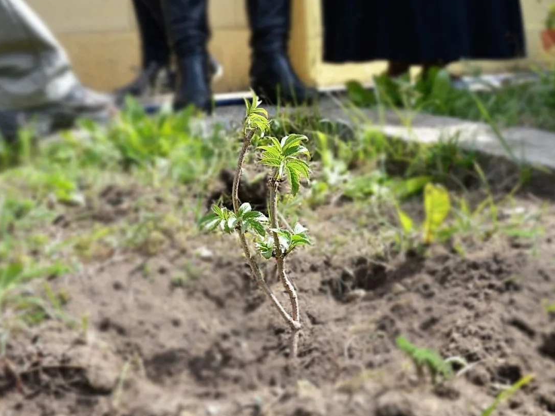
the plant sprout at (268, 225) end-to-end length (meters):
0.300
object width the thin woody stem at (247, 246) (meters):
0.008
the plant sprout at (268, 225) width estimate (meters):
0.115
